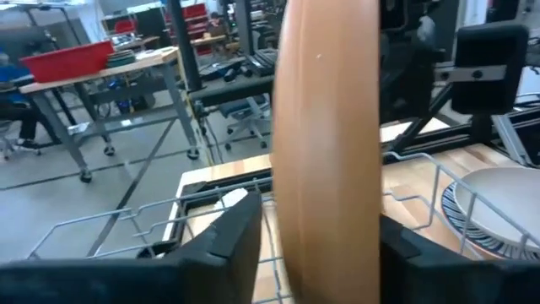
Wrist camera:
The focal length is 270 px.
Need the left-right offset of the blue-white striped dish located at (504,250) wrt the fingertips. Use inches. 12.1 inches right
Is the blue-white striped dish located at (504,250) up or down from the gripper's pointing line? down
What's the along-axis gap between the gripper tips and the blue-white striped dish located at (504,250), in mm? 207 millimetres
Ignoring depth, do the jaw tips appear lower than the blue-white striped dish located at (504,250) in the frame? no
